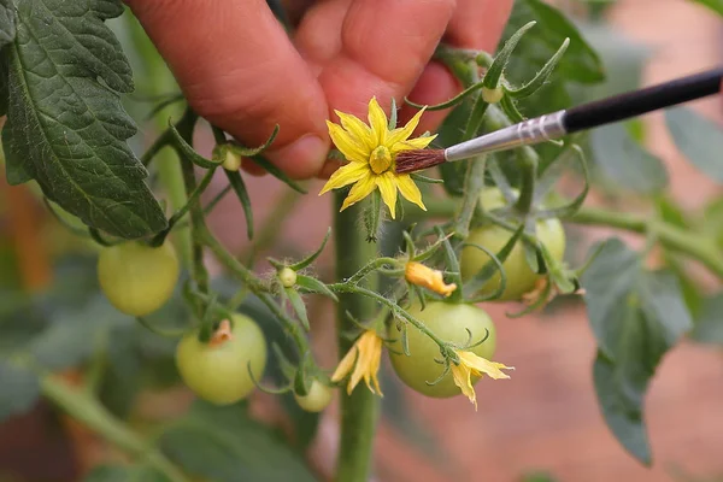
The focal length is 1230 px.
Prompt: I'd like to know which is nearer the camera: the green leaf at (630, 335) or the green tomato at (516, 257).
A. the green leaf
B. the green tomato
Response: B

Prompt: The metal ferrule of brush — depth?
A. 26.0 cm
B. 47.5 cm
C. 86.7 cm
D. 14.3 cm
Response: A

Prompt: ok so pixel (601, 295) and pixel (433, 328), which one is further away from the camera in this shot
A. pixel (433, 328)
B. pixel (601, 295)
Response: B

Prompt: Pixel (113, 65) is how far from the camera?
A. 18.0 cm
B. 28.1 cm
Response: B

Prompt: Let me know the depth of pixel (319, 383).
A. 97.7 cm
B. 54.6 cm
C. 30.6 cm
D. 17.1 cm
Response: C

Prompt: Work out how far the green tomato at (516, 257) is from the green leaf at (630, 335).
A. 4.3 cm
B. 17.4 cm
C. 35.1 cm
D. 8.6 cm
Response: D

